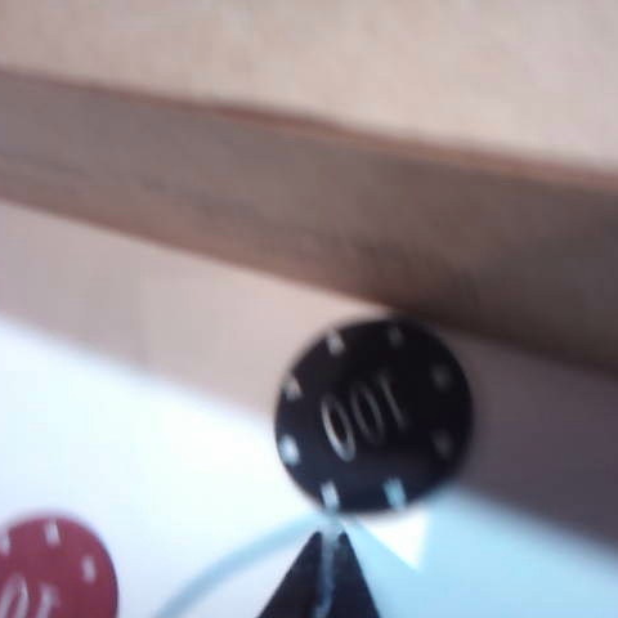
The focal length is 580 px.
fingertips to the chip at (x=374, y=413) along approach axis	0.8 inches
